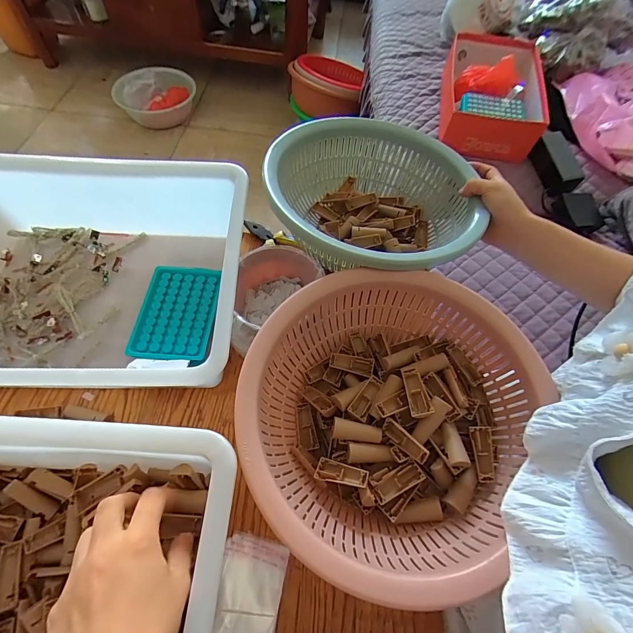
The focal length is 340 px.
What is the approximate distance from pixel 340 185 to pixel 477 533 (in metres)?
0.492

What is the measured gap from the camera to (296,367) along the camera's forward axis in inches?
15.41

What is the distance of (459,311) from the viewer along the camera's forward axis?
0.368 meters

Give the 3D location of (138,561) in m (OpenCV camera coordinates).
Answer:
(-0.114, 0.157, 0.220)

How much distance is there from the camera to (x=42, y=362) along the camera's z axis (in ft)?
1.322

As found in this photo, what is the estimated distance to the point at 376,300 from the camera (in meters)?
0.395

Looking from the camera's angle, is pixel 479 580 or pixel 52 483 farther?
pixel 52 483

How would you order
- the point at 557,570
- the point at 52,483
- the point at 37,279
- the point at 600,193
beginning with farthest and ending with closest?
the point at 600,193 → the point at 37,279 → the point at 52,483 → the point at 557,570

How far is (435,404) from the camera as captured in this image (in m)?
0.340

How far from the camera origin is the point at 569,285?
16.17 inches

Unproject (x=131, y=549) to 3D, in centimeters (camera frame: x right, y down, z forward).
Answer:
(-12.1, 15.2, 22.4)

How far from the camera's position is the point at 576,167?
0.736 metres

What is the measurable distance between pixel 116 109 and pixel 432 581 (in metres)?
1.825

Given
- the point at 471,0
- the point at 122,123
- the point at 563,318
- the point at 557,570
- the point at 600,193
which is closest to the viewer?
the point at 557,570

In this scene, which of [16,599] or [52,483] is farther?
[52,483]

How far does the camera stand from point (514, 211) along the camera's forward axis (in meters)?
0.394

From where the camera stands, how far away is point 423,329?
0.410m

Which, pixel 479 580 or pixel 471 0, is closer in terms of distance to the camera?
pixel 479 580

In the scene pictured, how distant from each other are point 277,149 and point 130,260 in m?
0.255

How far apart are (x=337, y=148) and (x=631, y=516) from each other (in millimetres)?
508

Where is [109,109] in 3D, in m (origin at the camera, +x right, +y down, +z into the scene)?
(-0.861, -0.858, 1.425)

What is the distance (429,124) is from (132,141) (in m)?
1.206

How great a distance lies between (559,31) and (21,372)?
121.1cm
